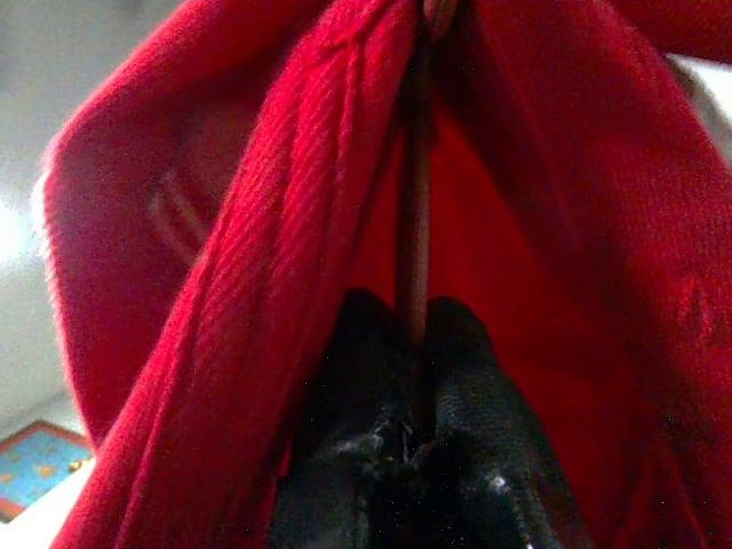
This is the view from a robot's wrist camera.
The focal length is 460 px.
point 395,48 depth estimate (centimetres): 6
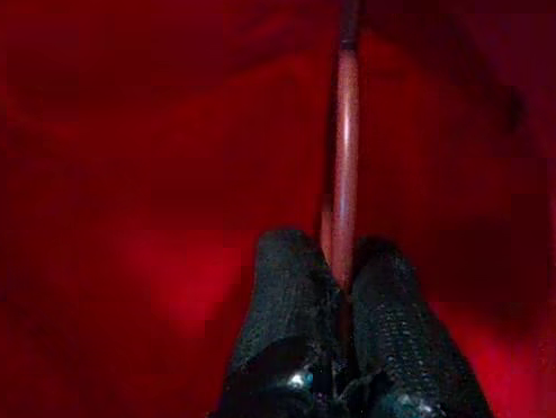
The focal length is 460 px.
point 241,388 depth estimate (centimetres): 6
